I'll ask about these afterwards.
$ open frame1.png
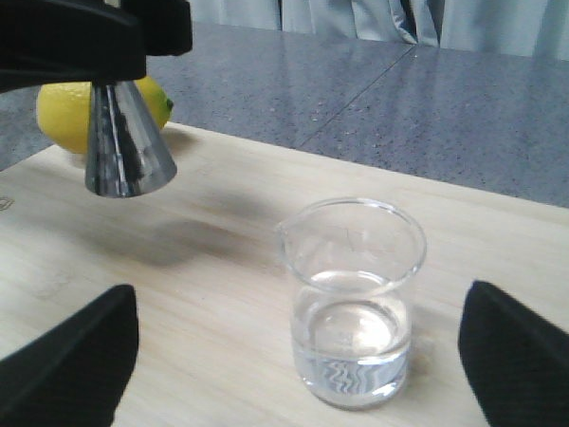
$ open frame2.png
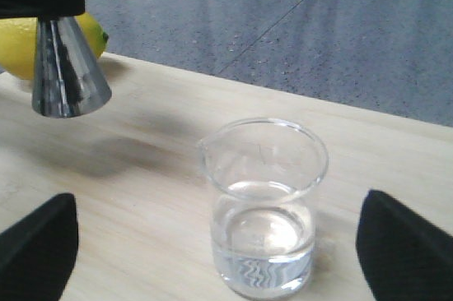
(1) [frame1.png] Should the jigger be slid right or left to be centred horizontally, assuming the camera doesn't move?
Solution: right
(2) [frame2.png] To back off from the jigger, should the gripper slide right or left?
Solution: right
